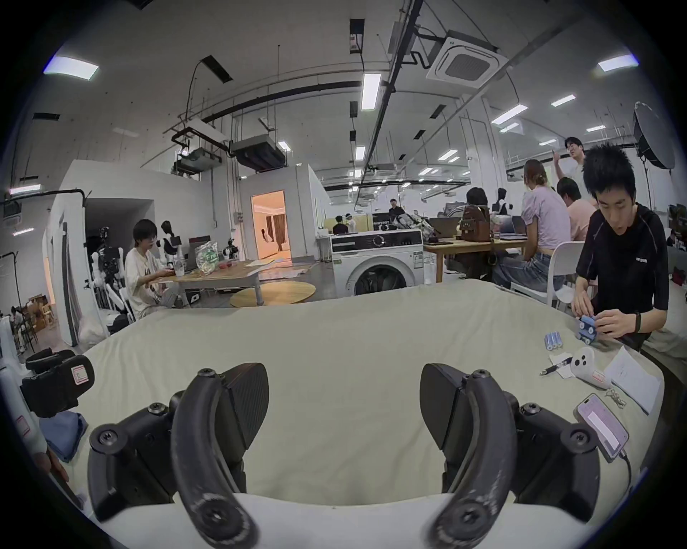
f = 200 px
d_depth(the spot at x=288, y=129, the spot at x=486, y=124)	1.67 meters
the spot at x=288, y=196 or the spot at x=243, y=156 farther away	The spot at x=288, y=196
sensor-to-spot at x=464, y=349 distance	0.43 meters
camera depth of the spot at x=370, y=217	7.20 meters
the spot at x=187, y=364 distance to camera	0.45 meters
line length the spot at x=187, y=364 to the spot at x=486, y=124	8.09 meters
